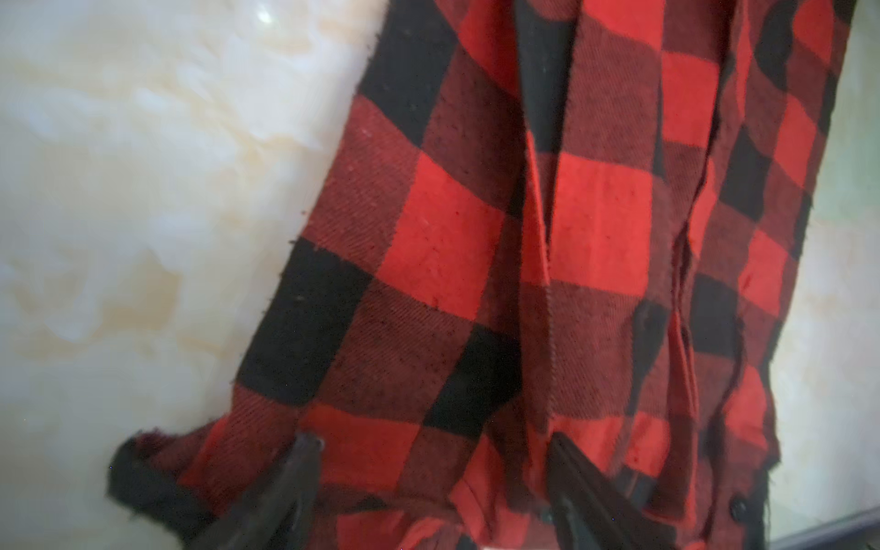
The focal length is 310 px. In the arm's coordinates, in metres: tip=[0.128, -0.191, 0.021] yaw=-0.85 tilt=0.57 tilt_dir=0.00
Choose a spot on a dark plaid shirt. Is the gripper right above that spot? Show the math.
Dark plaid shirt: pixel (554, 264)
Spot straight below the gripper: (410, 430)
Gap right in the image ~ 0.046 m
Gap up in the image ~ 0.054 m
Image right, in the arm's axes = (cos(yaw), sin(yaw)) = (cos(-0.85), sin(-0.85)) = (0.660, -0.751)
Image up, in the arm's axes = (-sin(yaw), cos(yaw)) = (0.751, 0.660)
Move = gap right * image right + gap up * image up = 0.046 * (0.660, -0.751) + 0.054 * (0.751, 0.660) = (0.071, 0.001) m
New position = tip + move = (0.128, -0.191) + (0.071, 0.001) = (0.199, -0.190) m
Distance to move = sqrt(0.071**2 + 0.001**2) = 0.071 m
Lined up (within 0.02 m)? 0.071 >= 0.02, so no
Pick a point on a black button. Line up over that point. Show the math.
Black button: pixel (738, 503)
Spot straight below the gripper: (410, 430)
Gap right in the image ~ 0.198 m
Gap up in the image ~ -0.077 m
Image right, in the arm's axes = (cos(yaw), sin(yaw)) = (cos(-0.85), sin(-0.85)) = (0.660, -0.751)
Image up, in the arm's axes = (-sin(yaw), cos(yaw)) = (0.751, 0.660)
Move = gap right * image right + gap up * image up = 0.198 * (0.660, -0.751) + (-0.077) * (0.751, 0.660) = (0.073, -0.200) m
New position = tip + move = (0.128, -0.191) + (0.073, -0.200) = (0.201, -0.391) m
Distance to move = sqrt(0.073**2 + (-0.200)**2) = 0.213 m
Lined up before the move (within 0.02 m)? 0.213 >= 0.02, so no
